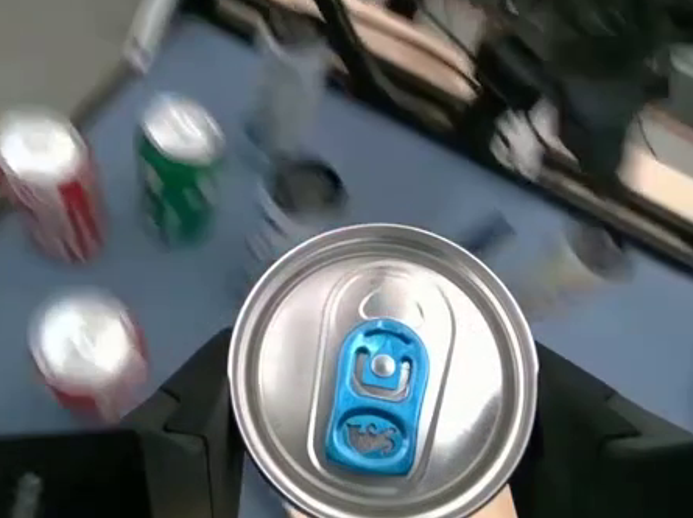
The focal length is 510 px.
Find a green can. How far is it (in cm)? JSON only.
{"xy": [179, 170], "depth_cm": 37.0}
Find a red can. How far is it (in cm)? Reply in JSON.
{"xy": [55, 189], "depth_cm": 33.3}
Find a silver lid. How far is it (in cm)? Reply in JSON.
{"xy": [89, 352], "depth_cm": 28.9}
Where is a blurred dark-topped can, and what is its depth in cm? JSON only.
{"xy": [307, 189], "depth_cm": 34.4}
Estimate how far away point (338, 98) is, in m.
0.597
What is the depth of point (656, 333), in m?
0.562
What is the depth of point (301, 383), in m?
0.084
